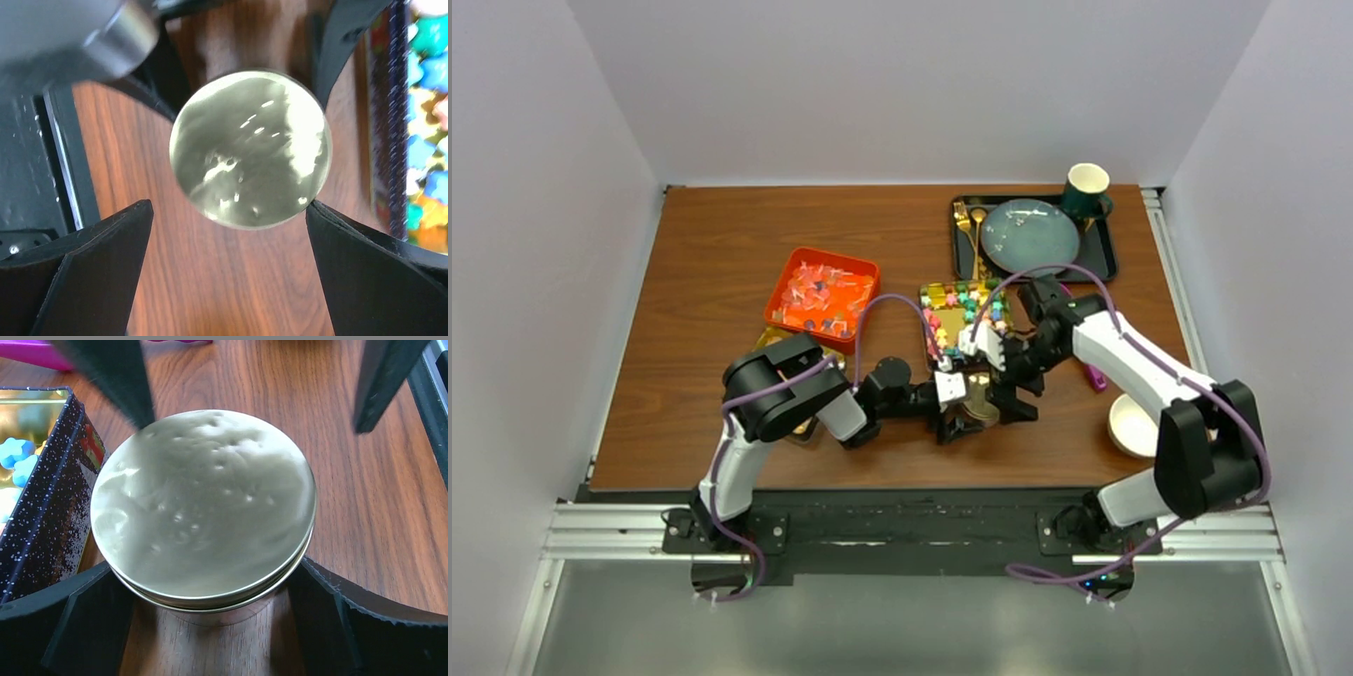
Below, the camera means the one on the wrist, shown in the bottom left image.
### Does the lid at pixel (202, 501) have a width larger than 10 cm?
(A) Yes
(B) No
(B)

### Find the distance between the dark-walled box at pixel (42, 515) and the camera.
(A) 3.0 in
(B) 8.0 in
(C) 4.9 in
(C)

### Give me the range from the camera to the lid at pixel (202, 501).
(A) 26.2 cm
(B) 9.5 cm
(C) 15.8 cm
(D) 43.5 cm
(B)

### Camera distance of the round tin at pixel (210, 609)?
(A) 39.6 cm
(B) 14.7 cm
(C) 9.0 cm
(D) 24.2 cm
(C)

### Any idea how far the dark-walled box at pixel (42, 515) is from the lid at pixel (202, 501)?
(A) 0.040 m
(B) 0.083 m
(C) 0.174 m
(B)

